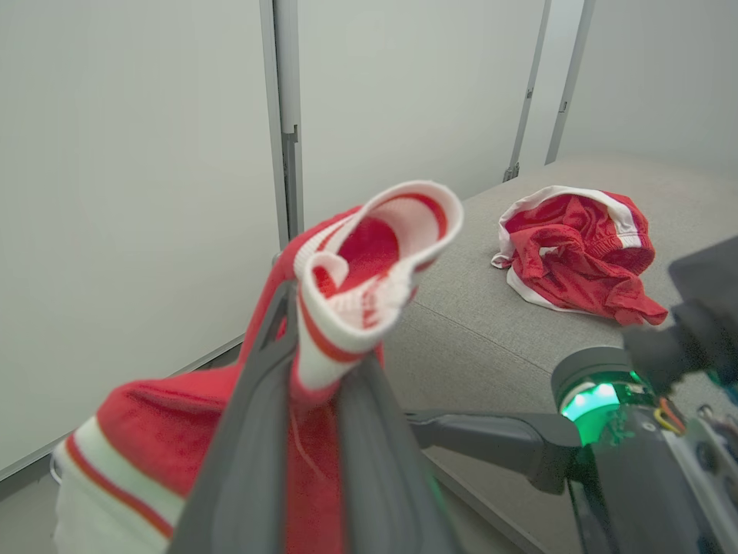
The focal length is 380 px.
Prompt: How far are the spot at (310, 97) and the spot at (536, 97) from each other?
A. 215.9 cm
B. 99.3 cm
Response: B

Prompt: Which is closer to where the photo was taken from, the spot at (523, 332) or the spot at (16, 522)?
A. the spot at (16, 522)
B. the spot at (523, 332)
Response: B

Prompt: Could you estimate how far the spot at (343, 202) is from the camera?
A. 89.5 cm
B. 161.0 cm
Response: A

